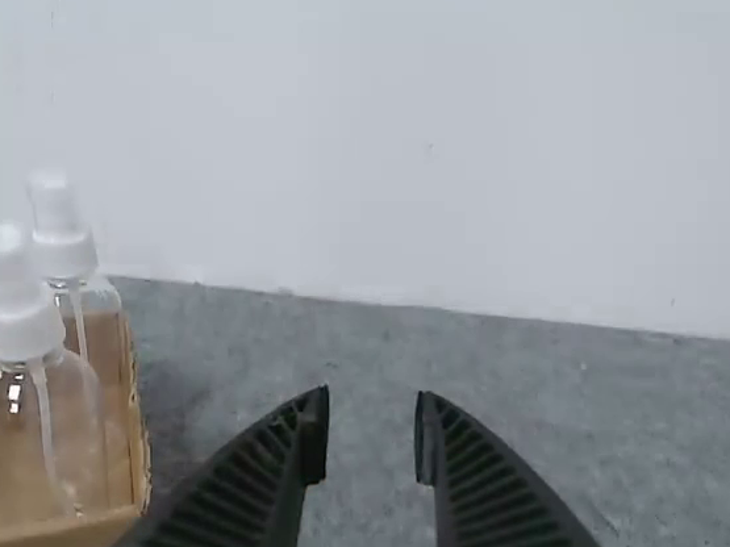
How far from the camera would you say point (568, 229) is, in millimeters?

About 468 millimeters.

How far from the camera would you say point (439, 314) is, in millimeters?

About 470 millimeters.

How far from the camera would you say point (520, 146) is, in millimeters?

About 443 millimeters.

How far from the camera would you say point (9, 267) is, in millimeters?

About 187 millimeters.

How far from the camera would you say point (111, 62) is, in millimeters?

About 414 millimeters.

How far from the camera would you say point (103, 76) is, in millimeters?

About 418 millimeters.

